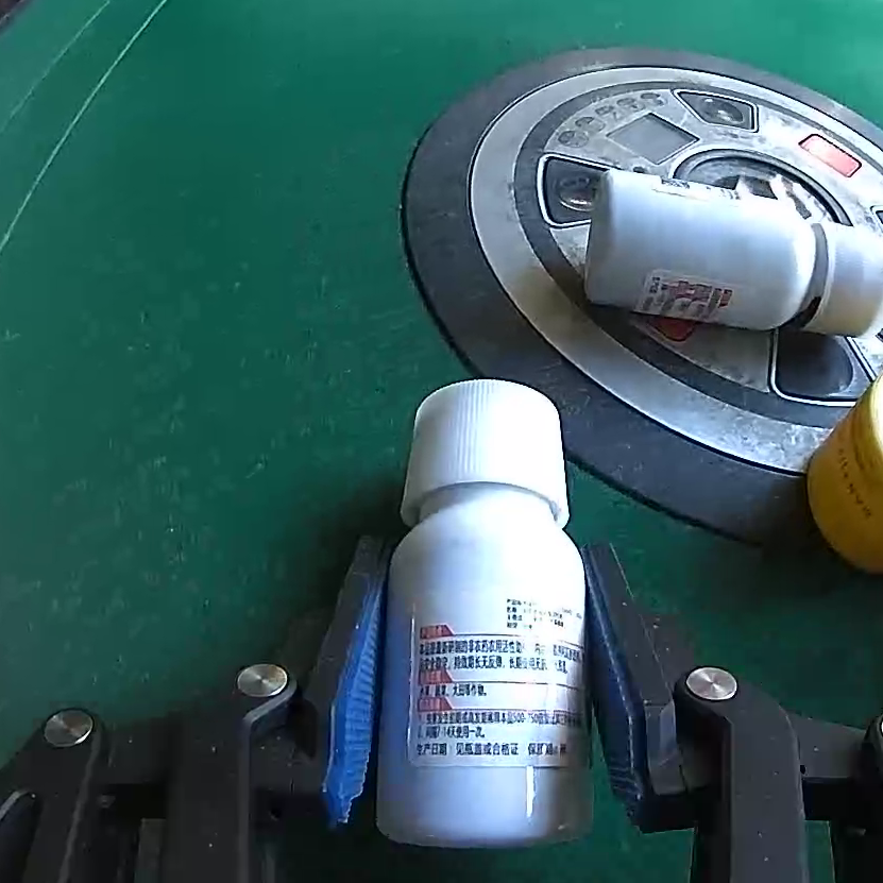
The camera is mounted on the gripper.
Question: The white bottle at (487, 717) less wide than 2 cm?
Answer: No

